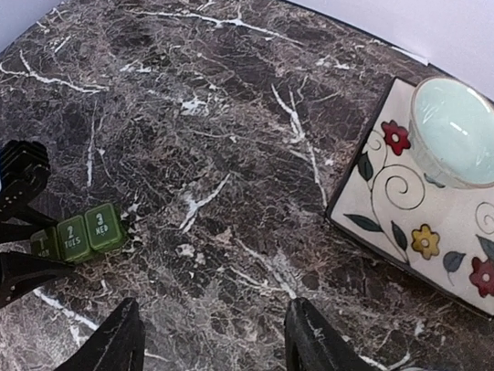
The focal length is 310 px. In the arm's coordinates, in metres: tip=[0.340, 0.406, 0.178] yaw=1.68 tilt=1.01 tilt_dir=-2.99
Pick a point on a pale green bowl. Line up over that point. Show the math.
Pale green bowl: pixel (459, 138)
Where the gripper would land: (230, 324)
Offset right in the picture ≈ 0.240 m
Offset up in the picture ≈ 0.141 m
Picture right, in the arm's axes = (cos(yaw), sin(yaw)) = (cos(1.68), sin(1.68)) = (-0.109, 0.994)
Picture up, in the arm's axes = (-sin(yaw), cos(yaw)) = (-0.994, -0.109)
Move = offset right × picture right + offset up × picture up = 0.240 × (-0.109, 0.994) + 0.141 × (-0.994, -0.109) = (-0.166, 0.223) m
Goal = tip + move = (0.340, 0.406) + (-0.166, 0.223) = (0.174, 0.629) m
Distance to move = √((-0.166)² + 0.223²) = 0.278 m
Lined up before the move (within 0.02 m)? 0.278 ≥ 0.02, so no
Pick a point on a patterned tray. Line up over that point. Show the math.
Patterned tray: pixel (449, 236)
Where the gripper would land: (230, 324)
Offset right in the picture ≈ 0.213 m
Offset up in the picture ≈ 0.052 m
Picture right, in the arm's axes = (cos(yaw), sin(yaw)) = (cos(1.68), sin(1.68)) = (-0.109, 0.994)
Picture up, in the arm's axes = (-sin(yaw), cos(yaw)) = (-0.994, -0.109)
Move = offset right × picture right + offset up × picture up = 0.213 × (-0.109, 0.994) + 0.052 × (-0.994, -0.109) = (-0.075, 0.206) m
Goal = tip + move = (0.340, 0.406) + (-0.075, 0.206) = (0.265, 0.612) m
Distance to move = √((-0.075)² + 0.206²) = 0.219 m
Lined up before the move (within 0.02 m)? 0.219 ≥ 0.02, so no
